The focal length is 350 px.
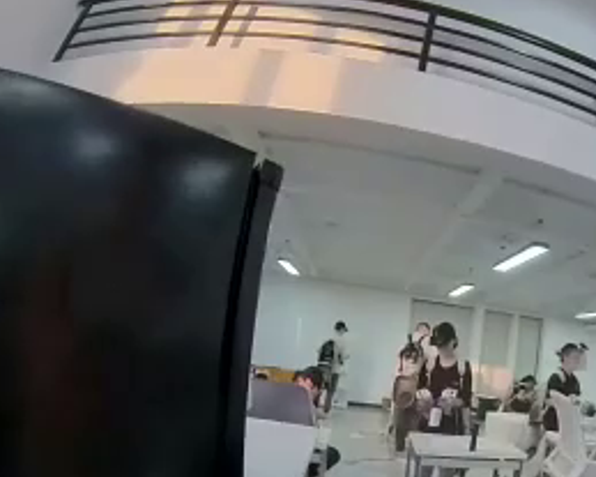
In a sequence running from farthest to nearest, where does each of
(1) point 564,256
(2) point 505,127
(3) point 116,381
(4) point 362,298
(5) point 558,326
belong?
(4) point 362,298, (5) point 558,326, (1) point 564,256, (2) point 505,127, (3) point 116,381

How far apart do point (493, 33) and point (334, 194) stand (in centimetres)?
212.6

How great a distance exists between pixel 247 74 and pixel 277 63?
201 millimetres

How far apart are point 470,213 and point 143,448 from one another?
136.86 inches

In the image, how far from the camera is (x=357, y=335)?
5405mm

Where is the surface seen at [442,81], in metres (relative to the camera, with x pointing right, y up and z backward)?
(0.855, 1.067, -2.153)

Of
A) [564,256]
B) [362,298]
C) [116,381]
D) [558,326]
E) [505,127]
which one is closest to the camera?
[116,381]

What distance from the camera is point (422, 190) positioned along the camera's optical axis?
10.628ft

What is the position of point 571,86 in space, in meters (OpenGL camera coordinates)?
(2.015, 1.399, -2.233)

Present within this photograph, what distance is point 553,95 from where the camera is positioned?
7.323ft

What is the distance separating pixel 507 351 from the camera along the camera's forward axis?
419.4cm

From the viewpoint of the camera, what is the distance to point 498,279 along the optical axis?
4.191 m

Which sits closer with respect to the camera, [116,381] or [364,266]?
[116,381]

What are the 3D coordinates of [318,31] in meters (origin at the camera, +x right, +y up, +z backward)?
(0.063, 1.572, -2.666)

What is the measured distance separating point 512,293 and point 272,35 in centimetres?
411.7

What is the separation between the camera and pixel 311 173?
11.618 ft

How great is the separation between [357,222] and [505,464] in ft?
10.698

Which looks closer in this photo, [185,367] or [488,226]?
[185,367]

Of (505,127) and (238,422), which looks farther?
(505,127)

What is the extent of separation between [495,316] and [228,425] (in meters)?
5.005

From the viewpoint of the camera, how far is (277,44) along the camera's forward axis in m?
2.700

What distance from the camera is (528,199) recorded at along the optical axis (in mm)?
2782

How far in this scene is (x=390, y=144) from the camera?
275.4cm
